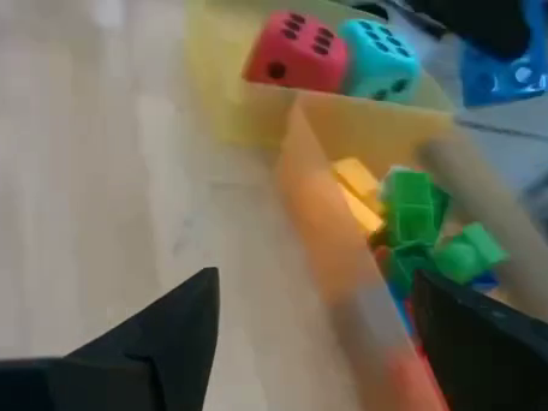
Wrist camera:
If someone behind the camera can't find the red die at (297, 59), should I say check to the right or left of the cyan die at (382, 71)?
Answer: left
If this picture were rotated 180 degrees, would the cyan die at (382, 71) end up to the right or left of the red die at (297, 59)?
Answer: left
